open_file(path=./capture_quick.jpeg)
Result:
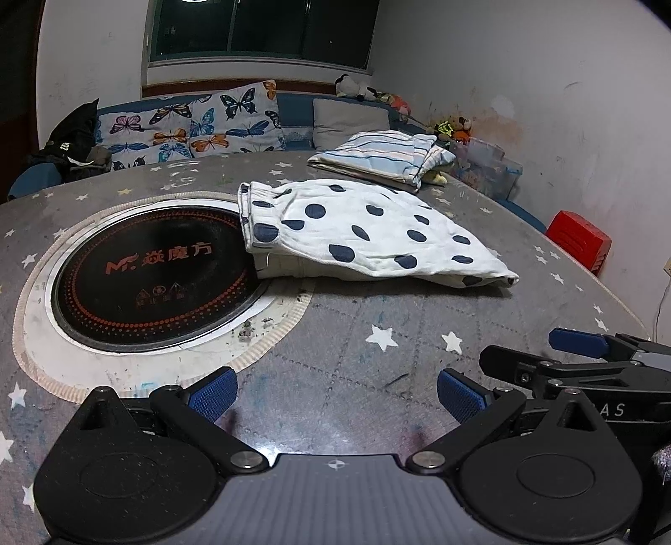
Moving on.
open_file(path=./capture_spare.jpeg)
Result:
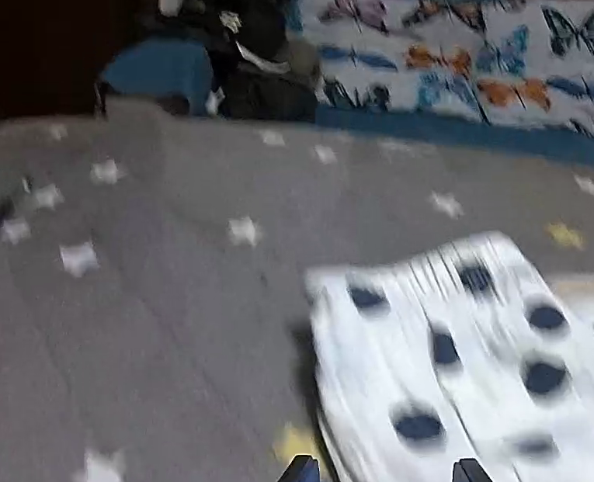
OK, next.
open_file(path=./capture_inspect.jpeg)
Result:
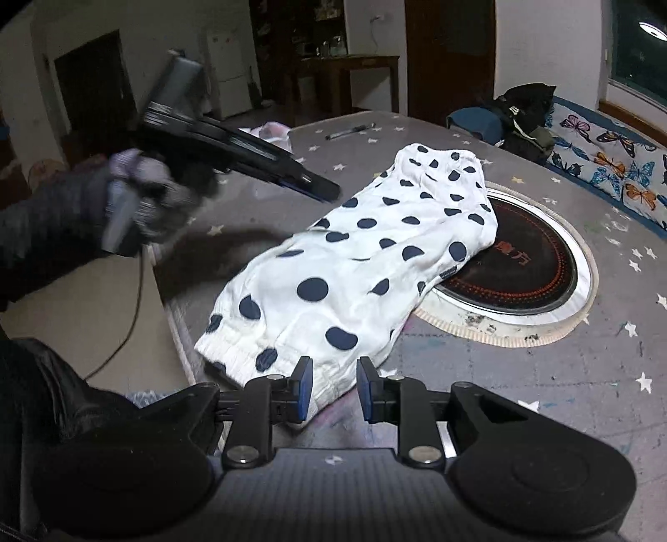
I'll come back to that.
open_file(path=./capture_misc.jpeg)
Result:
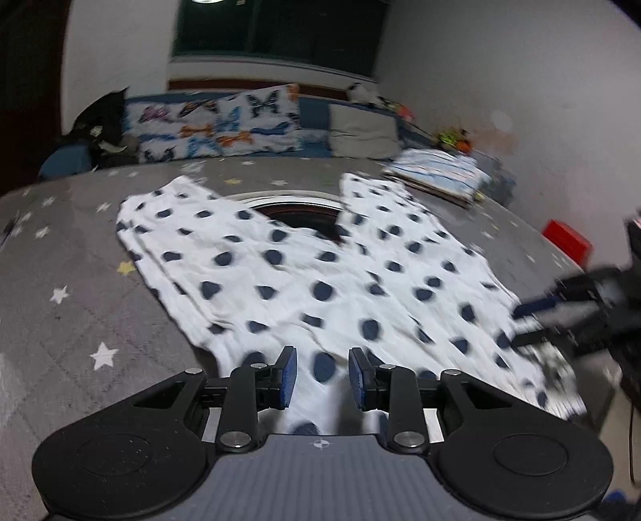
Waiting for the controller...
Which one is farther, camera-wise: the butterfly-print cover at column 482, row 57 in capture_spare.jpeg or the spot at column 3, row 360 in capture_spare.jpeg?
The farther one is the butterfly-print cover at column 482, row 57 in capture_spare.jpeg.
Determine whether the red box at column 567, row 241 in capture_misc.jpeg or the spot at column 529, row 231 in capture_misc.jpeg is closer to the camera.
The closer one is the spot at column 529, row 231 in capture_misc.jpeg.
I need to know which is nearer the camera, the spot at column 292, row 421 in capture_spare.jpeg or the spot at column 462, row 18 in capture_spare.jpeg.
The closer one is the spot at column 292, row 421 in capture_spare.jpeg.
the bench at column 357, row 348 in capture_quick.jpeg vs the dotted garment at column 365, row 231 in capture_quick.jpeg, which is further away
That's the dotted garment.
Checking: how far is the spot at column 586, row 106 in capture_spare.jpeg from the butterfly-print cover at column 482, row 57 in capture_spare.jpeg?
It's about 0.358 m.
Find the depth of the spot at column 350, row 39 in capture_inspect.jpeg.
That's 2.372 m.
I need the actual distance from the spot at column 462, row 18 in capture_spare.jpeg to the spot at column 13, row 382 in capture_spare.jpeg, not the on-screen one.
I'd say 1.705 m.
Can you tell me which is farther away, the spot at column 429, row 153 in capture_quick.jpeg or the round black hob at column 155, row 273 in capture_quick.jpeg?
Farther: the spot at column 429, row 153 in capture_quick.jpeg
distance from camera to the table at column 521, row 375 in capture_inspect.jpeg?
About 0.208 m.
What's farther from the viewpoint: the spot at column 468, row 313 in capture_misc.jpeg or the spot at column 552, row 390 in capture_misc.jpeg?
The more distant is the spot at column 468, row 313 in capture_misc.jpeg.
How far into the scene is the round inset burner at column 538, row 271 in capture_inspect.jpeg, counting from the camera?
Around 0.293 m.
